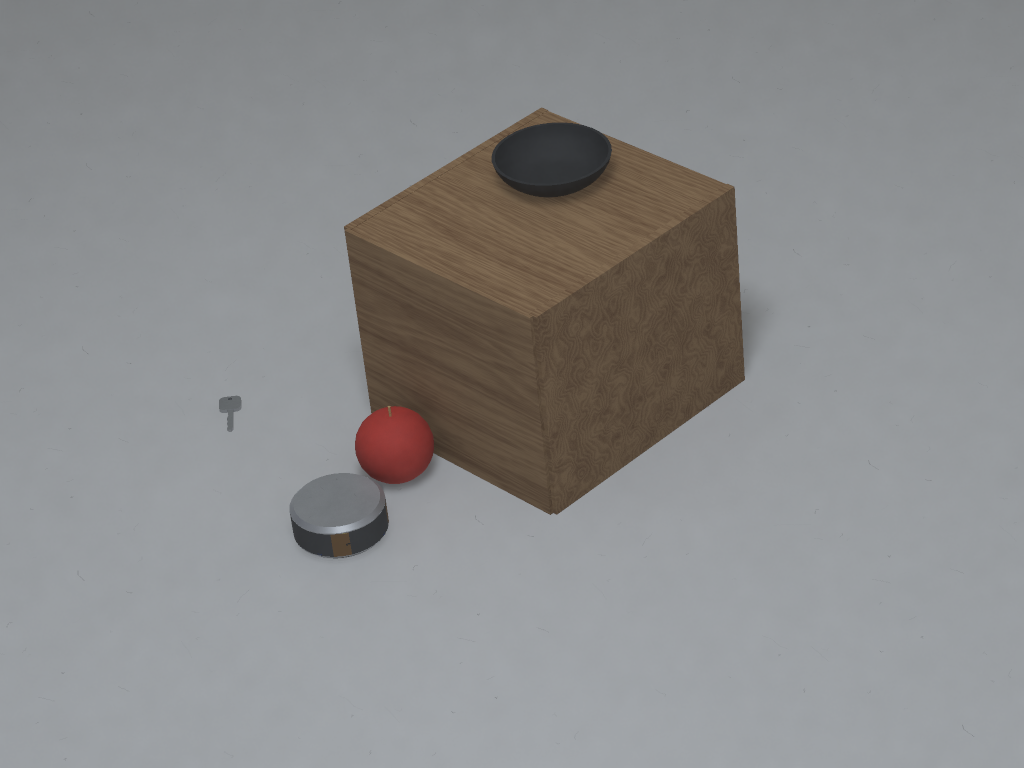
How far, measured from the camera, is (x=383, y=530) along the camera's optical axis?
2.530 m

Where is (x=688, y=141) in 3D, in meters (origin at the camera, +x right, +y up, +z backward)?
(0.186, 0.256, -3.039)

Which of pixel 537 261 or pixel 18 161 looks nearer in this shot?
pixel 537 261

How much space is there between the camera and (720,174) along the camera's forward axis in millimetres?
2979

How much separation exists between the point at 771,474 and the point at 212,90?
96.0 cm

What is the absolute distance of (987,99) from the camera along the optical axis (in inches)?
120.20

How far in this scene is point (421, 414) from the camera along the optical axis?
8.581 feet

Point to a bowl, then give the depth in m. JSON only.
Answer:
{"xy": [552, 158], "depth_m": 2.617}

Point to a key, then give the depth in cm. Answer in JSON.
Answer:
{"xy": [230, 408], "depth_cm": 271.3}

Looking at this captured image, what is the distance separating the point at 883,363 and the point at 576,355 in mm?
355

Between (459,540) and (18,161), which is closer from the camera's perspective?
(459,540)

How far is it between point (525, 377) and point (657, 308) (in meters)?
0.151

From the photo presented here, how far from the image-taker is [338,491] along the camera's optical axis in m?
2.541

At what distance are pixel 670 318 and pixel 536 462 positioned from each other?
0.179m

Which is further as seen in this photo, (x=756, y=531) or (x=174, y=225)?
(x=174, y=225)

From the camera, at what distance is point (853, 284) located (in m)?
2.793

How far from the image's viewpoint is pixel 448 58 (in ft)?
10.601

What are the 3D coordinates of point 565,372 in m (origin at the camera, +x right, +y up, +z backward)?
(0.046, 0.010, -2.477)

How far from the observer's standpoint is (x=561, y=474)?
2526 millimetres
